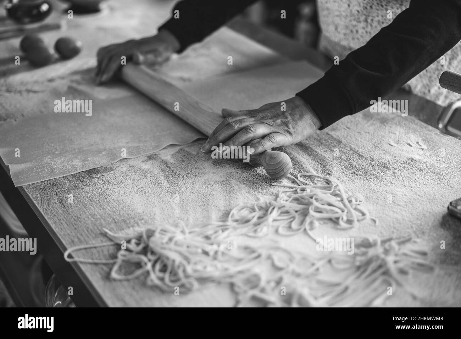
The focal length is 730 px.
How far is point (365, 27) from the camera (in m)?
1.30
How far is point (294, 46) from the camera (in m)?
1.57
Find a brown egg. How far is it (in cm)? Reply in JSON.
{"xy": [67, 47], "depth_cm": 146.1}
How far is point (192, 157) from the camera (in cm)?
112.9
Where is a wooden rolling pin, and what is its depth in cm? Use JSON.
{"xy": [196, 113], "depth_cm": 119.2}
